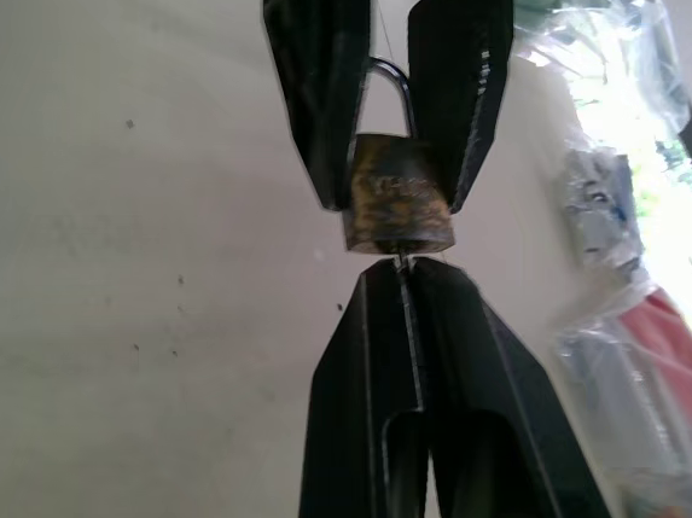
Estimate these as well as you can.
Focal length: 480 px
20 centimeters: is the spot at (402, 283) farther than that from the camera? no
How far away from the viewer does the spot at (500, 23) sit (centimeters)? 9.1
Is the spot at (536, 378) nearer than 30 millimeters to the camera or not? no
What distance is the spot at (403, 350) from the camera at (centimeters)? 6.8
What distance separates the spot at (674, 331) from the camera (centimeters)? 35.5
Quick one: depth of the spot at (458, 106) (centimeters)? 10.0
